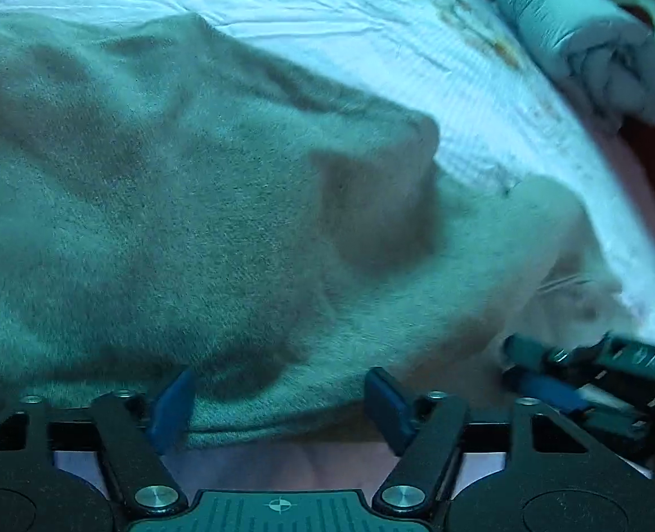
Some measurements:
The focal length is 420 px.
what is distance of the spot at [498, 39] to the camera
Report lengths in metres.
Roughly 0.796 metres.
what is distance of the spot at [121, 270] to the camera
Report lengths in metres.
Roughly 0.148 metres.
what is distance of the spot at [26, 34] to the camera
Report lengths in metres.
Roughly 0.155 metres.
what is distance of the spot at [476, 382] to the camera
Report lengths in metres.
Roughly 0.214 metres.
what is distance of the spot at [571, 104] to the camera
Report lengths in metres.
Roughly 0.912 metres.
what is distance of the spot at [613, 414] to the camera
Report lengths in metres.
Roughly 0.141 metres.
